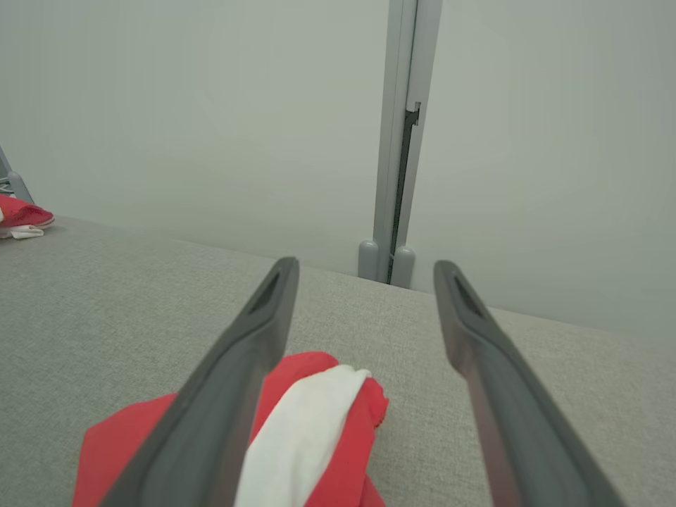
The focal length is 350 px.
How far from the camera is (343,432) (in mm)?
163

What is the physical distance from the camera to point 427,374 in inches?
10.65

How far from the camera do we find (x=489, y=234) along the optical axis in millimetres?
554

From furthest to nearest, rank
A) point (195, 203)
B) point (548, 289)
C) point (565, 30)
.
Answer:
point (195, 203) → point (548, 289) → point (565, 30)

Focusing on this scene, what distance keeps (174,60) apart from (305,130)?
0.251 m

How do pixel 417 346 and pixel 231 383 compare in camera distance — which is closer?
pixel 231 383

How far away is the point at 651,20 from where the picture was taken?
1.120ft

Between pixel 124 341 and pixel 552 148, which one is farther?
pixel 552 148

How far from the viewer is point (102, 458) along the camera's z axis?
0.579ft

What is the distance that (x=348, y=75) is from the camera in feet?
1.651

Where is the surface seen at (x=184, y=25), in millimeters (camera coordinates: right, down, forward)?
(-243, -361, 551)

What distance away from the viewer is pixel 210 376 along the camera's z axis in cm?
6.9

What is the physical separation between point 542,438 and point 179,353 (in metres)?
0.285

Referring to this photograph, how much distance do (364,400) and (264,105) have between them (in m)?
0.525

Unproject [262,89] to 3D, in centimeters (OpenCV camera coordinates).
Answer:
(-12.2, -26.6, 56.2)

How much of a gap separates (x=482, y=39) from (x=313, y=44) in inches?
9.32

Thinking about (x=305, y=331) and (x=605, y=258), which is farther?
(x=605, y=258)

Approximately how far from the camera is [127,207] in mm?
832

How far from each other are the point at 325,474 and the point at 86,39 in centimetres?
80.9

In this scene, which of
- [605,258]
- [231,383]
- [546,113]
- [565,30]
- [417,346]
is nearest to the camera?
[231,383]

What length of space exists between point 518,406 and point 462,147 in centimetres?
49.9

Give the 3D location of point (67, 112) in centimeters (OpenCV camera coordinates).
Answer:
(-56.0, -29.3, 73.7)

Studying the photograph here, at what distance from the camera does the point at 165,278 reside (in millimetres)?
377
